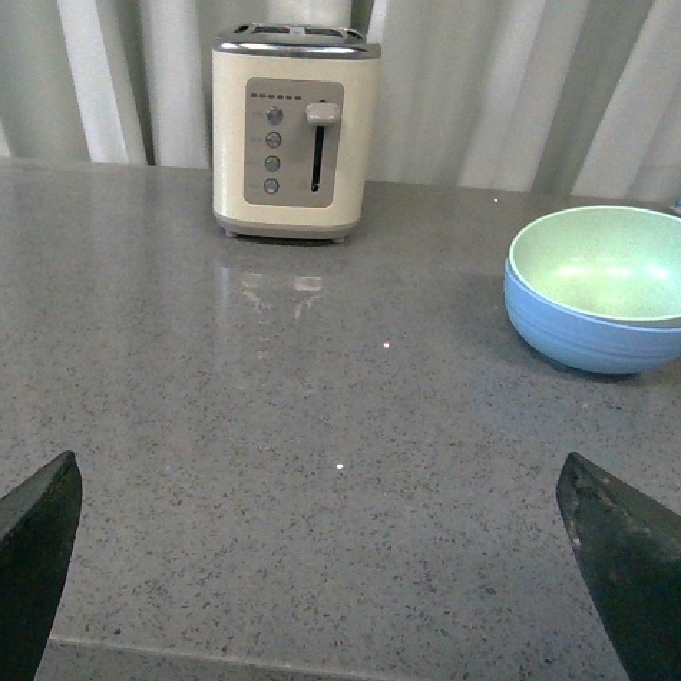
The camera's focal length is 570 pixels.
**Question:** Robot, is the blue bowl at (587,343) under 200 mm from your finger tips? Return JSON.
**Answer:** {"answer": false}

